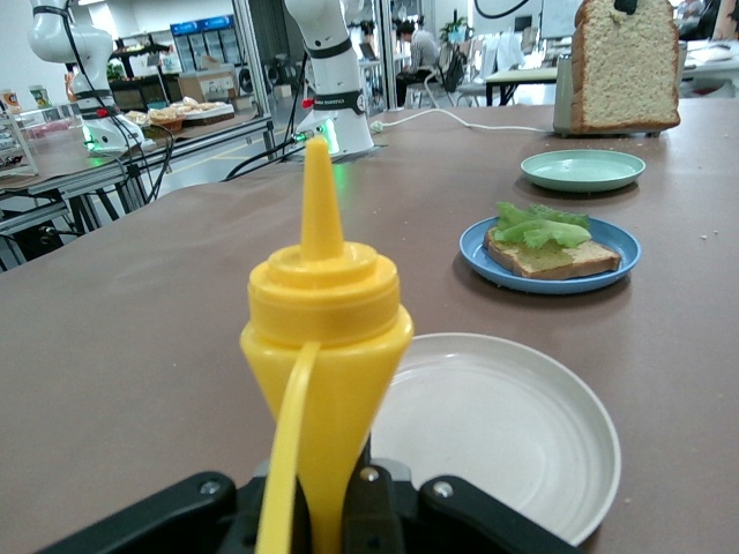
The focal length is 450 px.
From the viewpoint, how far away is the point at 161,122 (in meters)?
1.731

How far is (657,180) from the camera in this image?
0.745 meters

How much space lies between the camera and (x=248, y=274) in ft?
1.909

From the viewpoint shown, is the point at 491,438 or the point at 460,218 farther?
the point at 460,218

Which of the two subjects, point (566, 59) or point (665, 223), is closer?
point (665, 223)

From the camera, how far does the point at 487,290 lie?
1.609 ft

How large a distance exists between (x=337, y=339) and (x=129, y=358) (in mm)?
420

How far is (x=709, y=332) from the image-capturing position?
391 millimetres

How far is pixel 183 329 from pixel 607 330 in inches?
16.83

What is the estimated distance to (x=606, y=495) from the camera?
248 mm

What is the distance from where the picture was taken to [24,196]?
1.260 m

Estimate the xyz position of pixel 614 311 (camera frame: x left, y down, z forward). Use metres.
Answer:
(-0.236, 0.031, 0.433)

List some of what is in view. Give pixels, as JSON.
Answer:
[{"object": "seated person", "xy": [422, 51]}]

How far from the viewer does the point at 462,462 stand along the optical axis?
29.5cm

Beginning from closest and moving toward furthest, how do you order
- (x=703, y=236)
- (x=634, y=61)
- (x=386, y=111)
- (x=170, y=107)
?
1. (x=703, y=236)
2. (x=634, y=61)
3. (x=386, y=111)
4. (x=170, y=107)

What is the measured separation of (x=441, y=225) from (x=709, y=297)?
336 mm

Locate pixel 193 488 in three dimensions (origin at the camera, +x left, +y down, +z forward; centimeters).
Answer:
(4.4, 5.1, 10.8)

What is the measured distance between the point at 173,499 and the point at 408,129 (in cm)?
132.7
